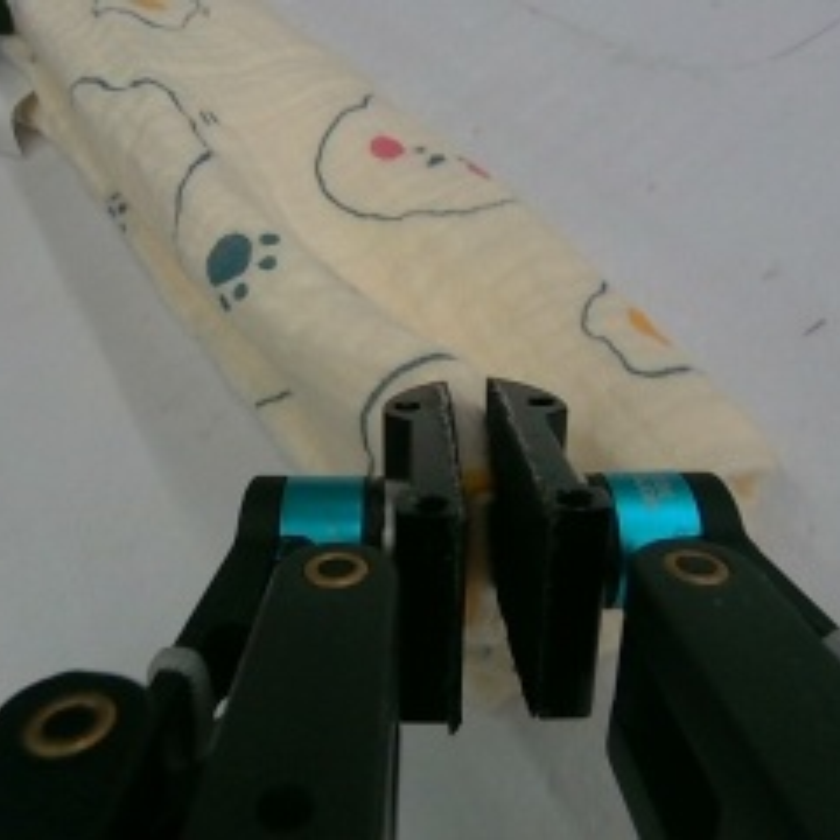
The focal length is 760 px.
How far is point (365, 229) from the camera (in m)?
0.178
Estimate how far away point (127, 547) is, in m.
0.157
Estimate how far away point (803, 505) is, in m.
0.122
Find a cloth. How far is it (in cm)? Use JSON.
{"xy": [365, 278], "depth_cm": 17.2}
